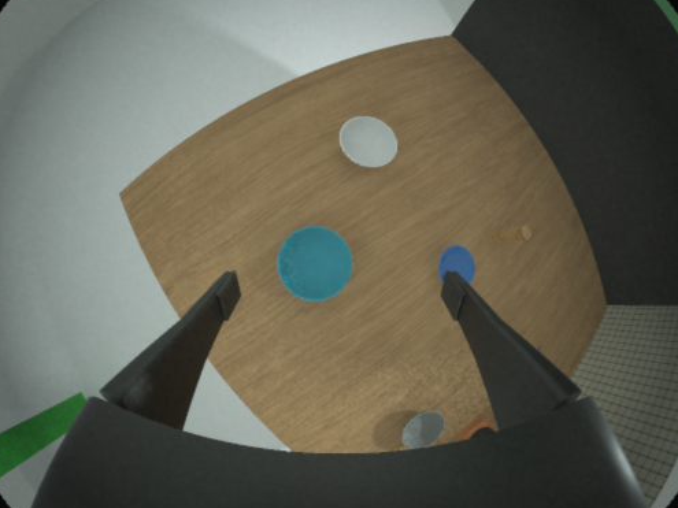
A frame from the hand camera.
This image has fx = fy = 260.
Report the point-to-point distance between the bowl at pixel (314, 263) and the spot at pixel (419, 319). Use a full sentence.
The spot at pixel (419, 319) lies at a distance from the bowl at pixel (314, 263) of about 0.195 meters.
what is distance between the spot at pixel (456, 166) and the spot at pixel (285, 225)
Use a full sentence.
The spot at pixel (456, 166) and the spot at pixel (285, 225) are 0.337 meters apart.
Depth reading at the spot at pixel (285, 182)? Use a full sentence.
The distance between the camera and the spot at pixel (285, 182) comes out to 0.389 meters.
Work out how far the bowl at pixel (314, 263) is from the camera's viewpoint. Use a full sentence.
Measured from the camera, the bowl at pixel (314, 263) is 0.380 meters away.
Work out how far the spot at pixel (285, 225) is from the camera's viewpoint. Use a full sentence.
Relative to the camera, the spot at pixel (285, 225) sits at a depth of 0.383 meters.
